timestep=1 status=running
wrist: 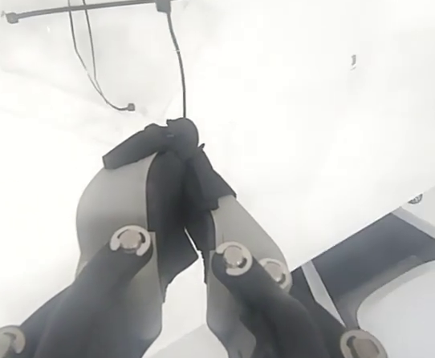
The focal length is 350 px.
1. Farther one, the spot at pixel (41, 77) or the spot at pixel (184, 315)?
the spot at pixel (184, 315)
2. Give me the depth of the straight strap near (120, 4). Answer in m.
0.194 meters
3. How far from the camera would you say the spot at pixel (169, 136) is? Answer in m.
0.121 meters
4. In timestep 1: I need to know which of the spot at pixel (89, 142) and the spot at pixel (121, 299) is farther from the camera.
the spot at pixel (89, 142)
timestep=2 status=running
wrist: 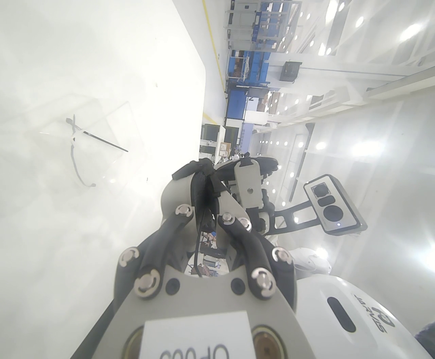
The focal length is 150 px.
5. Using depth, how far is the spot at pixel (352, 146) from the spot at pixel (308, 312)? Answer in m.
5.644 meters
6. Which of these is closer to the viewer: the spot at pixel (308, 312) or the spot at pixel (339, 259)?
the spot at pixel (308, 312)
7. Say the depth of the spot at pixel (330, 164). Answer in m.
4.788 meters
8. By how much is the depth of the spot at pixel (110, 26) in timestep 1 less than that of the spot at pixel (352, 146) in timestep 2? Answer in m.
4.109 meters
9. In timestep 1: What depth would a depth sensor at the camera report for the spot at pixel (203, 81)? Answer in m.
0.241 meters
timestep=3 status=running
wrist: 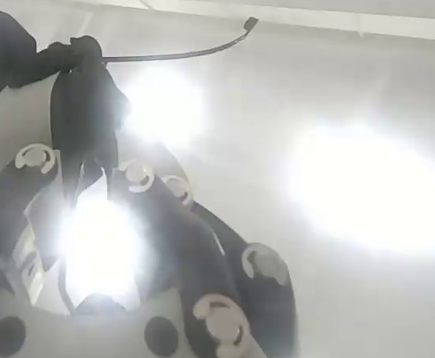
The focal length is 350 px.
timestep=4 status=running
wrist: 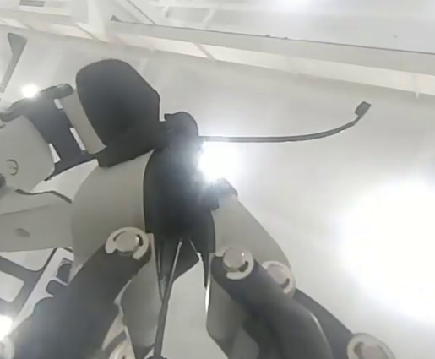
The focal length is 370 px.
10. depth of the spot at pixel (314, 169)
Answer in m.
4.991 meters
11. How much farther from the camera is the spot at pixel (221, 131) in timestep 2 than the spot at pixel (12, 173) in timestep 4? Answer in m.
2.077 meters
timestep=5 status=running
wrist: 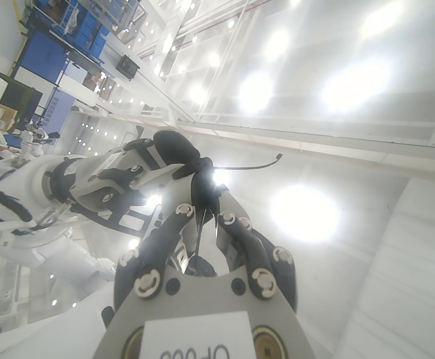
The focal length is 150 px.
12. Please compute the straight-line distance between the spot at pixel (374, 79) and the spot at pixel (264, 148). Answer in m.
2.697 meters
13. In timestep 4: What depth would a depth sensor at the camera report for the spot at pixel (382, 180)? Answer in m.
4.772 meters
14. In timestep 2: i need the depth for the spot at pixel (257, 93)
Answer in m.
5.136 meters
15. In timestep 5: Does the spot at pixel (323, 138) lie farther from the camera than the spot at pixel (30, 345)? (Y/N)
Y
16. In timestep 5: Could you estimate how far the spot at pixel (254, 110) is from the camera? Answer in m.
4.555 meters
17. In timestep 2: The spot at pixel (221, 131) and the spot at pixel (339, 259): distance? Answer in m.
5.190 meters
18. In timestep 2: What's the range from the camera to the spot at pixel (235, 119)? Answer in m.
5.584 meters
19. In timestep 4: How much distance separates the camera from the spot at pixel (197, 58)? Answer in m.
5.638 meters
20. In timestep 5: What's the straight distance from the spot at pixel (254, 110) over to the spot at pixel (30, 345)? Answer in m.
5.171 meters
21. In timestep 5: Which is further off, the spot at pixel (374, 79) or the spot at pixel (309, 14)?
the spot at pixel (309, 14)
